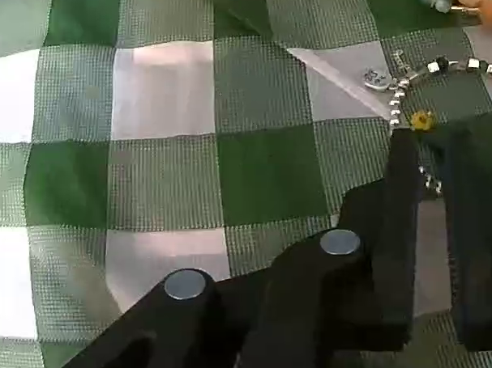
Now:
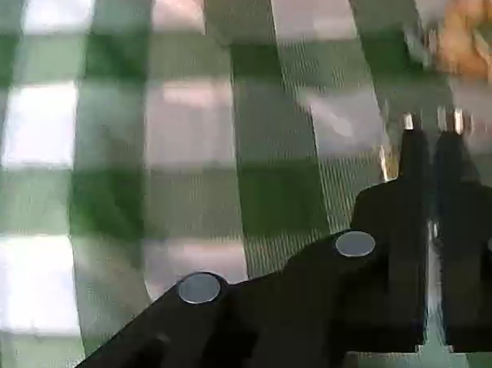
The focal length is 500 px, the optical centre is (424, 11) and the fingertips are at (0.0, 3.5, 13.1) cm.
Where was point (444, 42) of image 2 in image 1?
out of view
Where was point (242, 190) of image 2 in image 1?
[223, 163]
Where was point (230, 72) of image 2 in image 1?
[211, 25]
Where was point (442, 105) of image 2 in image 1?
[459, 58]
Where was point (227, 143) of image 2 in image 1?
[206, 107]
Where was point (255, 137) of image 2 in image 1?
[239, 99]
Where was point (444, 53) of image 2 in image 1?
out of view
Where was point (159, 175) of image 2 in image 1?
[127, 148]
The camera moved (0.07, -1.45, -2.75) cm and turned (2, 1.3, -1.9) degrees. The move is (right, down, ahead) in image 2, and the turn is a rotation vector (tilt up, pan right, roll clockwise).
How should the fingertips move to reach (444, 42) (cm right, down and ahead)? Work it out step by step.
In image 1: out of view, so can't triangulate
Depth by eye ≈ 19.3 cm
Right of the camera = (x − centre x) × depth ÷ focal length = (444 − 424) × 19.3 ÷ 500 = 0.8 cm
Down from the camera = (y − centre y) × depth ÷ focal length = (42 − 11) × 19.3 ÷ 500 = 1.2 cm
From the fingertips = (right, down, depth) − fingertips = (0.8, 1.2, 19.3) − (0.0, 3.5, 13.1) = (0.8, -2.3, 6.2) cm
If I closed now, would that point be between the fingertips? no
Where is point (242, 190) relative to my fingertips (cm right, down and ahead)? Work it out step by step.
In image 1: (223, 163)
Lens distortion: large, but it mostly cancels out here
With the camera's turn undone = (223, 163) rotated by (-2, -1.3, 1.9) degrees = (202, 177)
Shift in x = 202 − 242 = -40 px
Pixels from centre = 202 − 424 = -222 px
Depth = (focal length × move right − pixels from centre × move ahead) ÷ shift = (500 × 0.07 − (-222) × (-2.75)) ÷ (-40) = (35 − 610.5) ÷ (-40) = -575.5 ÷ (-40) = 14.4 cm
Right of the camera ≈ -5.8 cm
Down from the camera ≈ 5.7 cm
From the fingertips = (right, down, depth) − fingertips = (-5.8, 5.7, 14.4) − (0.0, 3.5, 13.1) = (-5.8, 2.2, 1.3) cm
If I closed now, would that point be between the fingertips? no
